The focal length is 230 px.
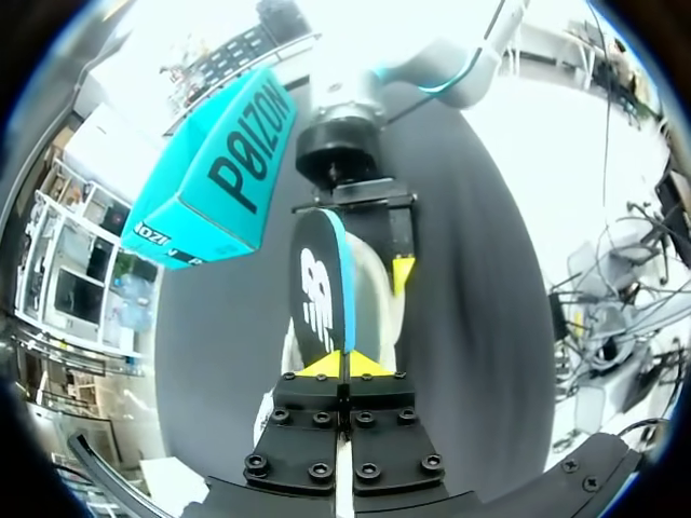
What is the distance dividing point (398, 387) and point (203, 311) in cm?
37.3

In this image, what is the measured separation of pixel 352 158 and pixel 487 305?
0.194m

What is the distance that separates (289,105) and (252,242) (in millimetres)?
361

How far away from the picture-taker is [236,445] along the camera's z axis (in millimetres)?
229

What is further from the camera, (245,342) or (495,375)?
(245,342)

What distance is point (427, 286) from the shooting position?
0.760ft

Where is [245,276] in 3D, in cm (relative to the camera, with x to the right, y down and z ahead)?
(-15.3, 1.8, 32.2)

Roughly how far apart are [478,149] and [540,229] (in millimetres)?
150

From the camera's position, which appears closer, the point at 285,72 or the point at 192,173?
the point at 192,173

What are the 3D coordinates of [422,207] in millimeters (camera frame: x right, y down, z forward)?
(94, -71, 266)

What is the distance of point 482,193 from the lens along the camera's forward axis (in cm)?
24.5

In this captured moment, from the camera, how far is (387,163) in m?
0.309

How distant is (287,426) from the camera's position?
6.1 cm

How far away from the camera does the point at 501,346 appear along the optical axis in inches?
7.16

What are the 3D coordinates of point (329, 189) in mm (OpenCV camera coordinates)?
(-18, -81, 234)

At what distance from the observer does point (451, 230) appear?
0.243 metres

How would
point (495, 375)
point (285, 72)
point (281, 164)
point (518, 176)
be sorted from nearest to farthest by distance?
point (495, 375), point (518, 176), point (281, 164), point (285, 72)

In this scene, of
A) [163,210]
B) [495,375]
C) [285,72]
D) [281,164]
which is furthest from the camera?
[285,72]

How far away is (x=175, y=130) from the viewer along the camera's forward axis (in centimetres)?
215.2

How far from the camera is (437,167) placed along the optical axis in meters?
0.279

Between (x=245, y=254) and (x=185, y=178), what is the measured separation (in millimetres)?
162

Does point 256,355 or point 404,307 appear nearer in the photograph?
point 404,307

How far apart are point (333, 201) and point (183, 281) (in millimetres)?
375
